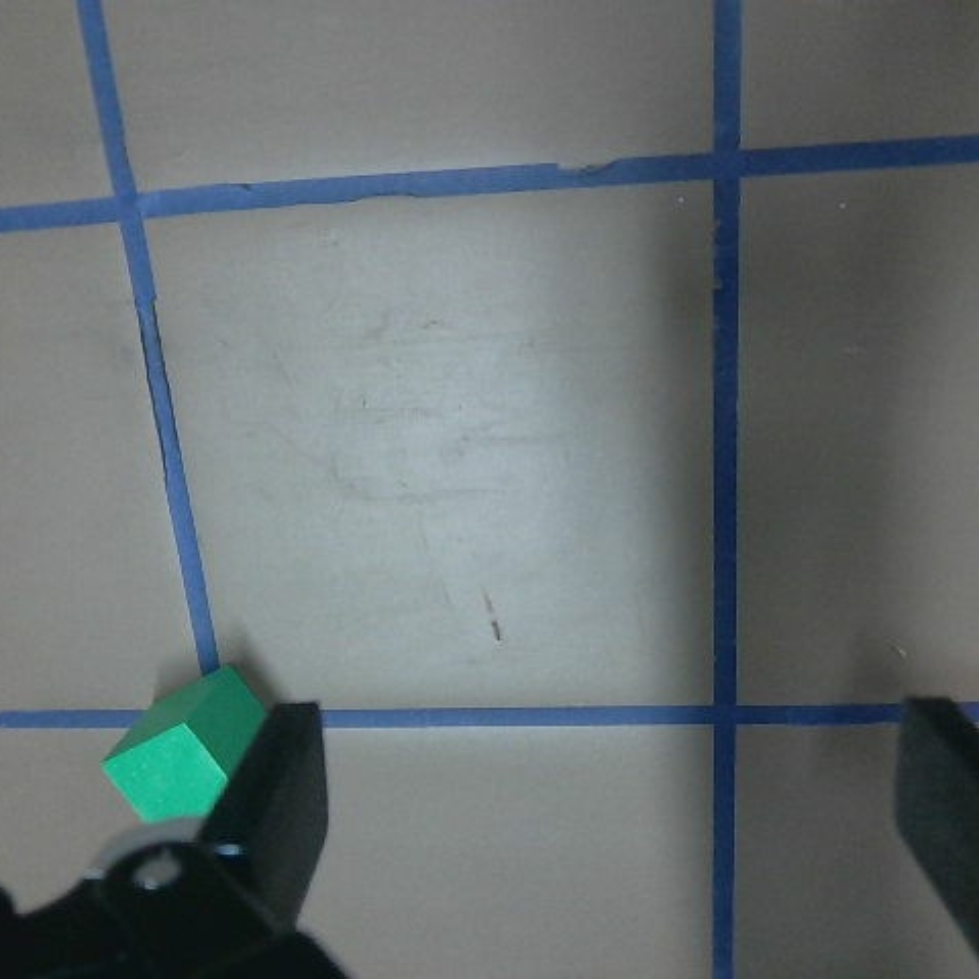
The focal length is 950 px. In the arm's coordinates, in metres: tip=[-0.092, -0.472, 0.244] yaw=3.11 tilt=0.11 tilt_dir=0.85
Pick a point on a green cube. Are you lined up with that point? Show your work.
Green cube: pixel (172, 763)
Where the gripper would land: (622, 408)
Error right in the picture ≈ -0.189 m
Error up in the picture ≈ -0.143 m
Picture right, in the arm's axes = (cos(yaw), sin(yaw)) = (cos(3.11), sin(3.11)) = (-1.000, 0.032)
Picture up, in the arm's axes = (-sin(yaw), cos(yaw)) = (-0.032, -1.000)
Move = error right × picture right + error up × picture up = -0.189 × (-1.000, 0.032) + (-0.143) × (-0.032, -1.000) = (0.194, 0.137) m
Goal = tip + move = (-0.092, -0.472) + (0.194, 0.137) = (0.102, -0.335) m
Distance to move = √(0.194² + 0.137²) = 0.237 m
Lined up (within 0.02 m)? 0.237 ≥ 0.02, so no
